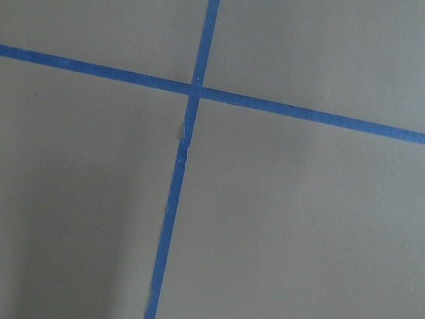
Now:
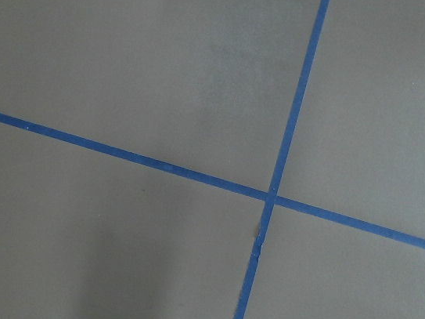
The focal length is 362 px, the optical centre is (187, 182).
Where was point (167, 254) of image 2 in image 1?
[73, 169]
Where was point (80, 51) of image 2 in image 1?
out of view
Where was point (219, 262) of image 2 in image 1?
[138, 174]
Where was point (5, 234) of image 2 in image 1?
out of view
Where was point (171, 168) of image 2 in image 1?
[67, 63]
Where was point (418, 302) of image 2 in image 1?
[373, 197]
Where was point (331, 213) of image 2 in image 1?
[269, 103]
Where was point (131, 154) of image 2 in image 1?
[16, 49]
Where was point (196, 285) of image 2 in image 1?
[112, 203]
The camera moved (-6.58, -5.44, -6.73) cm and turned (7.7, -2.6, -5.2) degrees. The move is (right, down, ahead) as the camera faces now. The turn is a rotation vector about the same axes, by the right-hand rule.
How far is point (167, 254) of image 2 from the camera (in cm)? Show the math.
Match in image 1: (73, 169)
Lens distortion: small
Corrected for the turn = (73, 169) rotated by (-7.7, 2.6, 5.2) degrees = (90, 208)
Parallax in x = 90 - 167 = -77 px
Pixels from centre = 90 - 187 = -97 px
Depth = (focal length * move right - pixels from centre * move ahead) / parallax = (362 * (-6.58) - (-97) * (-6.73)) / (-77) = (-2381.96 - 652.81) / (-77) = -3034.77 / (-77) = 39.4 cm
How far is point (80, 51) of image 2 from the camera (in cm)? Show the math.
Match in image 1: out of view, so can't triangulate
Depth by eye ≈ 42.8 cm
